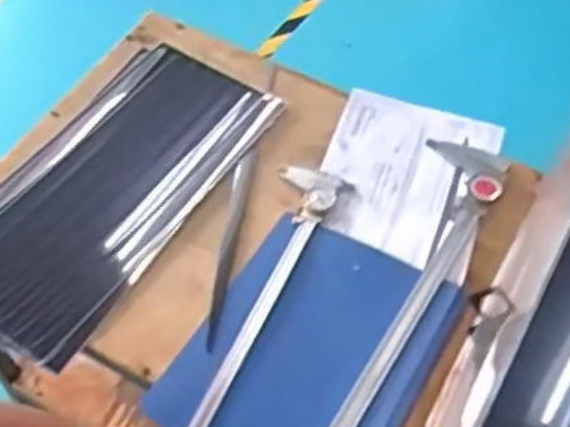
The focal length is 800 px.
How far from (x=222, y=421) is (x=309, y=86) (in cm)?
50.2

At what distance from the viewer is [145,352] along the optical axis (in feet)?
2.838

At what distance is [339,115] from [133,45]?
32.1 cm

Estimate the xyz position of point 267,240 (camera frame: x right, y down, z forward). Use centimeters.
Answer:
(-2.1, 3.3, 96.8)

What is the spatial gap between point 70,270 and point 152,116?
10.05 inches

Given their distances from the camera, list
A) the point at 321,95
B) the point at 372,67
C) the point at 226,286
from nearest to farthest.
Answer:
the point at 226,286 → the point at 321,95 → the point at 372,67

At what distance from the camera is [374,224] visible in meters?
0.973

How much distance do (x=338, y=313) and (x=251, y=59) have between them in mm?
407

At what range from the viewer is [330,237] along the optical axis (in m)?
0.957

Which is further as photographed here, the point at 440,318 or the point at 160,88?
the point at 160,88

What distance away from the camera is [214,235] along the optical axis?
0.964 metres

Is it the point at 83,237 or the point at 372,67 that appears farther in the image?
the point at 372,67

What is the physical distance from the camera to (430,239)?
0.960 m

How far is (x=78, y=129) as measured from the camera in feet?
3.501

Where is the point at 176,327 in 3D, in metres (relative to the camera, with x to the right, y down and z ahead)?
(-0.121, 0.127, 0.886)

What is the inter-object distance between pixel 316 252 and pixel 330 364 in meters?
0.146

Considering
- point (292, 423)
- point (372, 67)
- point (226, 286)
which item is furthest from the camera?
point (372, 67)

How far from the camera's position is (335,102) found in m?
1.086

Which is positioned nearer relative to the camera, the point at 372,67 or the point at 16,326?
the point at 16,326

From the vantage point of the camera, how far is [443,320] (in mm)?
892

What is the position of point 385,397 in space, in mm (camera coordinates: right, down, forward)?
(104, 190, 825)

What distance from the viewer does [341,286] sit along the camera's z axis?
3.024 ft

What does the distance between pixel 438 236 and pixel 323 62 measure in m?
1.149
